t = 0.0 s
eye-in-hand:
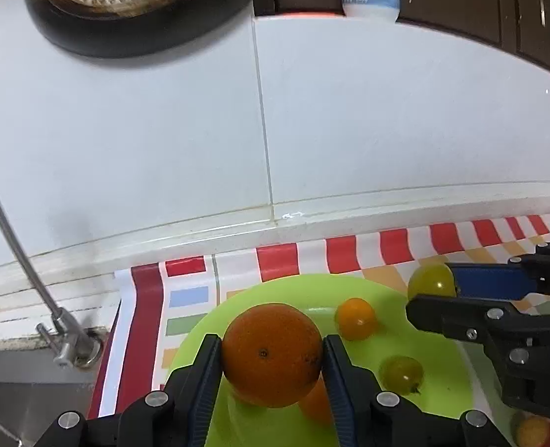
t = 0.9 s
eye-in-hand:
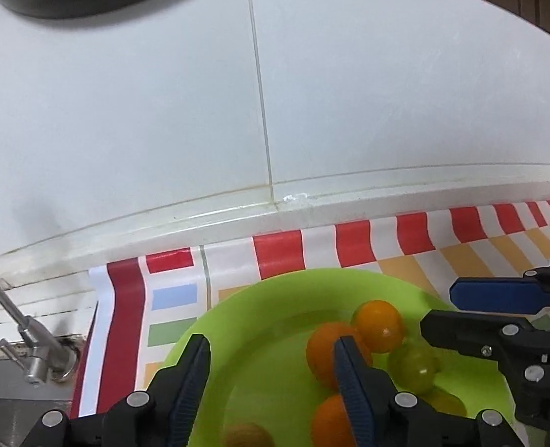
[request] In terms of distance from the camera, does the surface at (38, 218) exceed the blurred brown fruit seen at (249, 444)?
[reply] Yep
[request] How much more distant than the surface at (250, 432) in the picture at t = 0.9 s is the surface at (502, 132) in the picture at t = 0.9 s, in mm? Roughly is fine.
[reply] 127 millimetres
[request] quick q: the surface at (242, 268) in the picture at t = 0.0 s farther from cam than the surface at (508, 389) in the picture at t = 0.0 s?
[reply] Yep
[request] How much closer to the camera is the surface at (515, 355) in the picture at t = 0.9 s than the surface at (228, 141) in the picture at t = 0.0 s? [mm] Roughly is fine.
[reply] 197 millimetres
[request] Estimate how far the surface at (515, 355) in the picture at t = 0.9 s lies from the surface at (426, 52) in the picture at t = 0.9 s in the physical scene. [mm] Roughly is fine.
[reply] 238 millimetres
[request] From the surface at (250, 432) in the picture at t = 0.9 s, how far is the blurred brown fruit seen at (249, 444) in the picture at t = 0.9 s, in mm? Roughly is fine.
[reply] 7 millimetres
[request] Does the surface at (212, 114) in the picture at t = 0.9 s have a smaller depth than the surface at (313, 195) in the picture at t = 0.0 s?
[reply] Yep
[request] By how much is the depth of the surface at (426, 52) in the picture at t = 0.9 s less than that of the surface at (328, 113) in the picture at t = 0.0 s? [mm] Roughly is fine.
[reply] 64 millimetres
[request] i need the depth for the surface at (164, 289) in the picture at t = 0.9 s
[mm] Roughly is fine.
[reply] 246 millimetres
